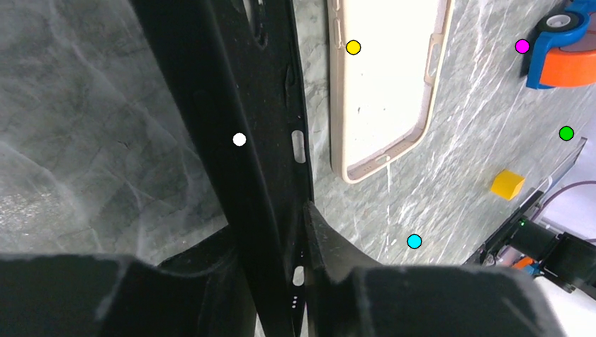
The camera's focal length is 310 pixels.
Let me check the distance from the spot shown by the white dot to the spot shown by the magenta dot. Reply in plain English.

Just about 30cm.

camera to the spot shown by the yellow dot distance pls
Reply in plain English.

It's 14cm away.

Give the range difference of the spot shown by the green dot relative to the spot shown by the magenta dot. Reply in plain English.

28cm, approximately.

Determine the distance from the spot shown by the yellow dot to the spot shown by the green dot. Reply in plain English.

My estimate is 59cm.

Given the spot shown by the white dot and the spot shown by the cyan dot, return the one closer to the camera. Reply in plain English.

The closer one is the spot shown by the white dot.

